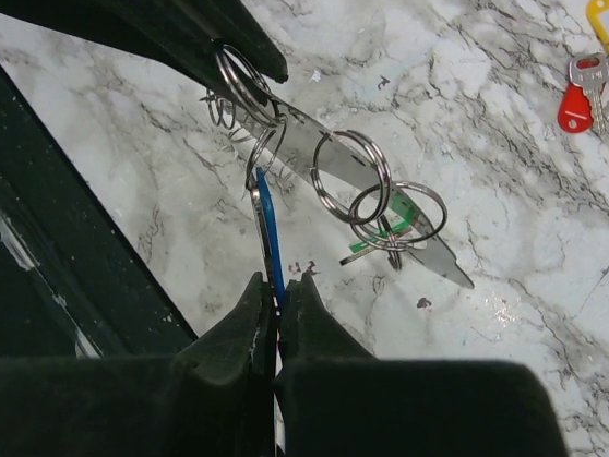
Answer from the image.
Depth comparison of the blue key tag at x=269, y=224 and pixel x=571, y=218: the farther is pixel x=571, y=218.
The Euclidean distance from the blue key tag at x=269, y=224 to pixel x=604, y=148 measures 26 cm.
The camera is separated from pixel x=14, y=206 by 31 cm.
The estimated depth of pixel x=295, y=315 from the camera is 10 cm.
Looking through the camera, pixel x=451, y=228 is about 29 cm away.
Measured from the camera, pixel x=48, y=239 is 31 cm away.
